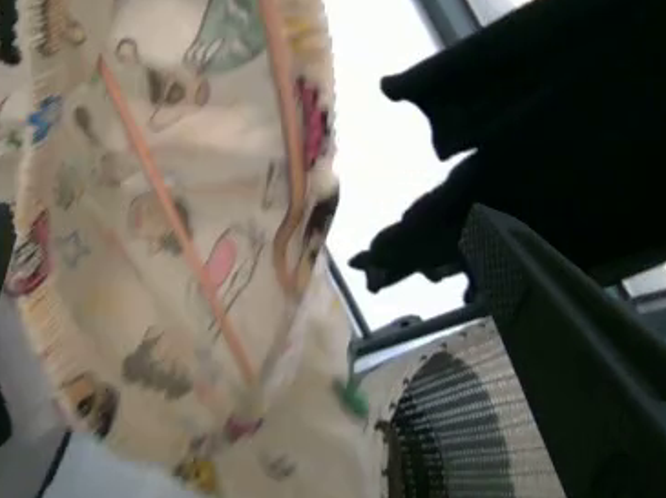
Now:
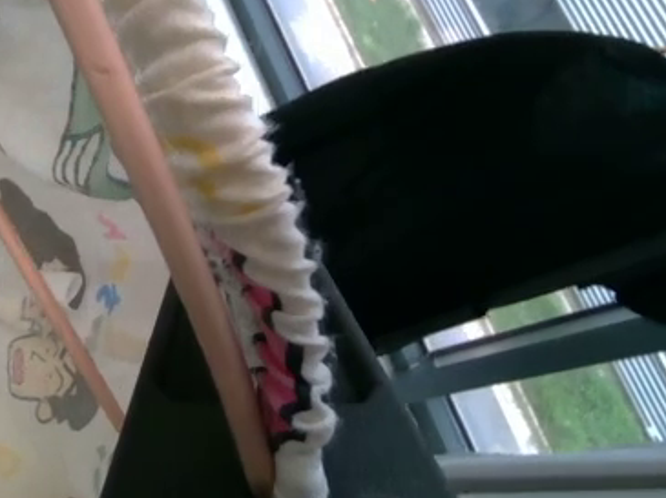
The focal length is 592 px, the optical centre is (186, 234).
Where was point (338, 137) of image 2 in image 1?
[522, 70]
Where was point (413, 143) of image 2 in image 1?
[609, 68]
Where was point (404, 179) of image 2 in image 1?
[598, 107]
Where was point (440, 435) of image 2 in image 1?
hidden
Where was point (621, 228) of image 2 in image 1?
out of view
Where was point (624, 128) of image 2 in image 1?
out of view
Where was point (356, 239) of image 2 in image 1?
[543, 174]
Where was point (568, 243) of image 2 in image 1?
out of view
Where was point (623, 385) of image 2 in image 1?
out of view
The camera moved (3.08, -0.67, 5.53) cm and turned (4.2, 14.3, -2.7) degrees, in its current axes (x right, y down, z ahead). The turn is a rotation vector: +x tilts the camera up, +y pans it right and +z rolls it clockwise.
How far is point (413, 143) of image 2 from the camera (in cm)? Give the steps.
Match in image 1: (609, 68)
Lens distortion: too large to triangulate
Depth by eye ~ 56.7 cm
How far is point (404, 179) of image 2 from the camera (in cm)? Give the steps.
Match in image 1: (598, 107)
Lens distortion: too large to triangulate
Depth by eye ~ 59.4 cm
